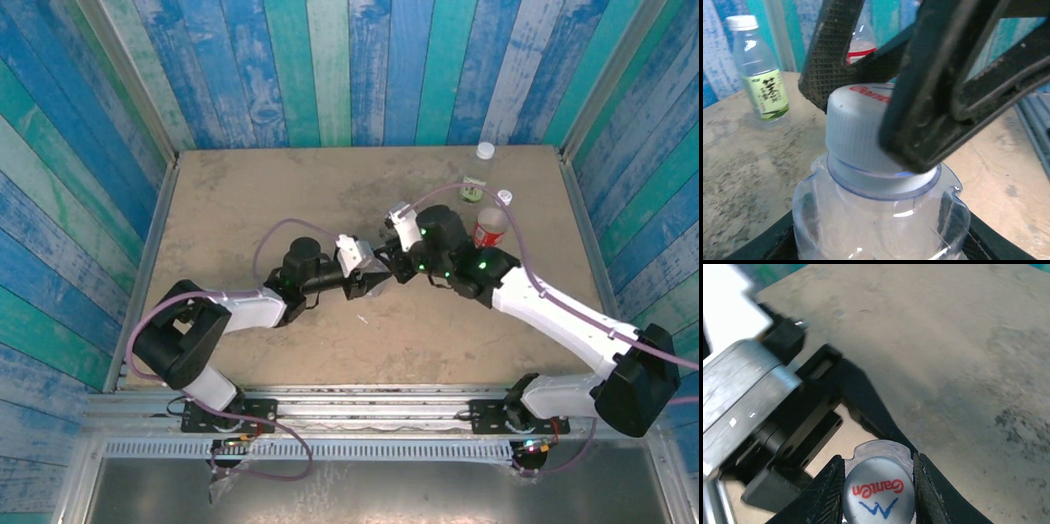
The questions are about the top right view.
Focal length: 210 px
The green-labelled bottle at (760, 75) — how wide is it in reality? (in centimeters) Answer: 6.1 centimeters.
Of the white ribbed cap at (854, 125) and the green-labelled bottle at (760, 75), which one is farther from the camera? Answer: The green-labelled bottle.
